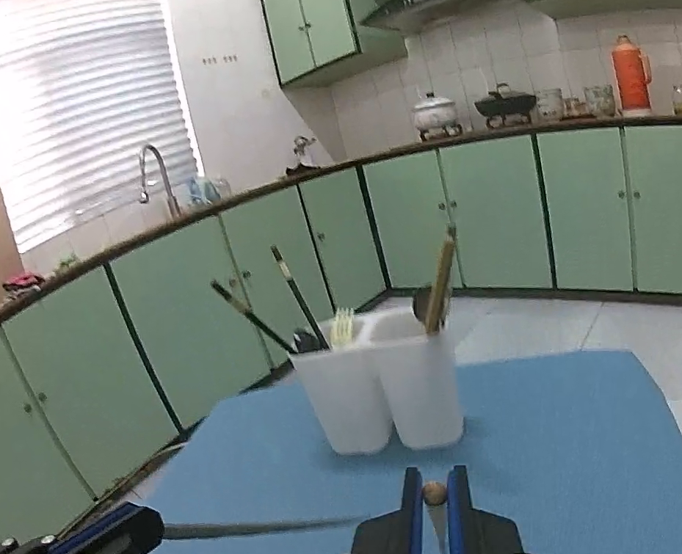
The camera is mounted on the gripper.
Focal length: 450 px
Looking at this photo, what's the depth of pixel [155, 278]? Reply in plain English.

Measured from the camera, pixel [155, 278] is 1.51 meters away.

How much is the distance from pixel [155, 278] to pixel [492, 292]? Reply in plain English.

The direct distance between pixel [155, 278] and pixel [492, 292] works out to 1.47 meters.

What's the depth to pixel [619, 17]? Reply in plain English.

The depth of pixel [619, 17] is 1.60 meters.

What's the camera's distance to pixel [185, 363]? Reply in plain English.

Pixel [185, 363] has a depth from the camera of 1.58 meters.

